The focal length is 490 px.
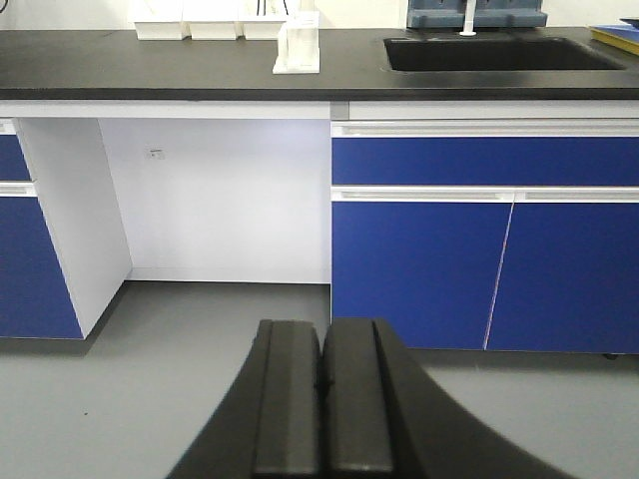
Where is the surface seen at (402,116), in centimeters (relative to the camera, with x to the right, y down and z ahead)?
(16.6, -21.6, 98.2)

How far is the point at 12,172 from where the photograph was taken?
3.607 feet

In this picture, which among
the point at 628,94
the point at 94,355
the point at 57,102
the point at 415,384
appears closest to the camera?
the point at 415,384

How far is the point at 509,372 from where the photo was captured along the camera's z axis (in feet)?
4.17

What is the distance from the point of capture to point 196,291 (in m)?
1.61

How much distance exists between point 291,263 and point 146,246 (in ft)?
1.54

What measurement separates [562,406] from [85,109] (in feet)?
4.12

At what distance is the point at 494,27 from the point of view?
1.47 meters

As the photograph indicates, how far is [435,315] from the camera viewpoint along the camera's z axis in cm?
121.9

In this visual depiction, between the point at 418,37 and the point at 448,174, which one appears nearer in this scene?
the point at 448,174

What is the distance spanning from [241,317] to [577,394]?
913mm

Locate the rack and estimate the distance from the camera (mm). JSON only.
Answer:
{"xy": [298, 47], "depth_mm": 1066}

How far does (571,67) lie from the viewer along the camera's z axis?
4.213ft

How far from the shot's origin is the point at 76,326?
1312mm

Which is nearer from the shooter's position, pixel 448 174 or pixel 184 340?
pixel 448 174

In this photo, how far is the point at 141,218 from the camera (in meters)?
1.54

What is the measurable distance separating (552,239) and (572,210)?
3.03 inches

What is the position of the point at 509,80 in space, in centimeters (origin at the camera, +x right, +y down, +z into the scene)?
(37.7, -28.6, 98.1)
